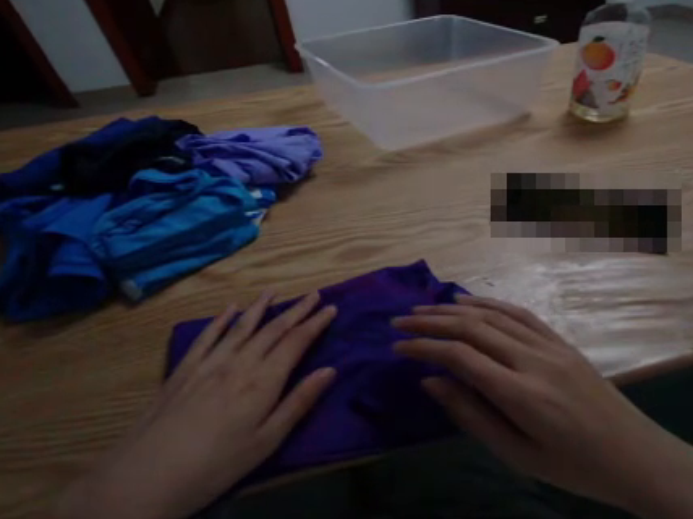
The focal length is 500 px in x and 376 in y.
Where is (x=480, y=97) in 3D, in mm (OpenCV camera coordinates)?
(220, -346, 740)

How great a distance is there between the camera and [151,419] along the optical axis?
345 mm

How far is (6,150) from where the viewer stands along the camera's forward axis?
77.9 cm

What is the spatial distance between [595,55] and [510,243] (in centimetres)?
36.1

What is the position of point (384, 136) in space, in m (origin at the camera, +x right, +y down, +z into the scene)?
(0.054, -0.229, 0.670)

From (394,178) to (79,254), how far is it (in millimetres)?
340

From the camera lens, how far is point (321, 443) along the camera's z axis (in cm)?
38.0

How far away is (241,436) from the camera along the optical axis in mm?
335

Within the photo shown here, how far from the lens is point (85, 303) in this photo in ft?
1.67

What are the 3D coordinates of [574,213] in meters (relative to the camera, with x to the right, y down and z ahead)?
(0.252, -0.066, 0.530)

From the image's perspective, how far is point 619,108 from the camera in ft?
2.06

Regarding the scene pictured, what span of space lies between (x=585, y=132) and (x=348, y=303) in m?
0.46

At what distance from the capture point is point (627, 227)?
0.44 meters

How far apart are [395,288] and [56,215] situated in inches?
12.99

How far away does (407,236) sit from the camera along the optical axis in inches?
20.59

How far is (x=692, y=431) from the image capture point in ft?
2.17
